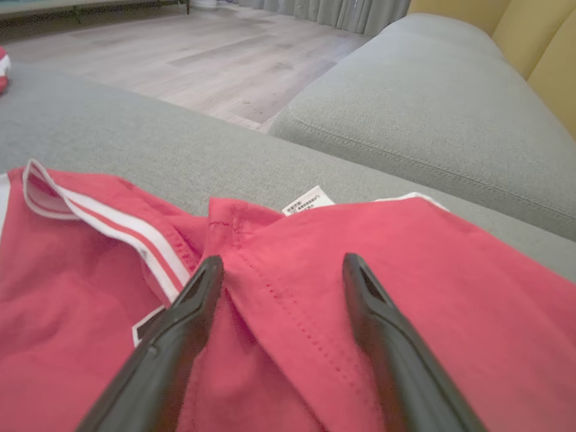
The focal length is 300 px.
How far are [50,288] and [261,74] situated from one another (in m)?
1.741

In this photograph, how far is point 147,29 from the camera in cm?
202.9

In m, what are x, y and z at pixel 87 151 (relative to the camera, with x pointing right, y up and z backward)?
(-0.160, 0.052, -0.233)

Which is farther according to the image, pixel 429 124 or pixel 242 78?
pixel 242 78

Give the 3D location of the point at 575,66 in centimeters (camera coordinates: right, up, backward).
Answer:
(79.7, 41.5, -83.7)

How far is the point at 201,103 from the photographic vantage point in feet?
4.153

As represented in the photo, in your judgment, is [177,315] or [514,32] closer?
[177,315]

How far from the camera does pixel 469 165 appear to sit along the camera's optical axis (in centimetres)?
42.6

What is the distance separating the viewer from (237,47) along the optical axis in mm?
1992

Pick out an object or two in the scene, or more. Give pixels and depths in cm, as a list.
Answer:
- jersey (74, 299): 13.2 cm

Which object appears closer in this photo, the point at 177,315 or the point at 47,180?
the point at 177,315

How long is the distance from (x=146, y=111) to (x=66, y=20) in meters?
2.397

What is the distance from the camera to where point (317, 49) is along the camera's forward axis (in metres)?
2.294

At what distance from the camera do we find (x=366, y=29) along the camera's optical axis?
10.057ft

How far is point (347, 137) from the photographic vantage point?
0.456 meters

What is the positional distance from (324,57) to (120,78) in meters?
1.372

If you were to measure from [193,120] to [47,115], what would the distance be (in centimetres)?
13.6

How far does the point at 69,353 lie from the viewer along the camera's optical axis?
116 mm
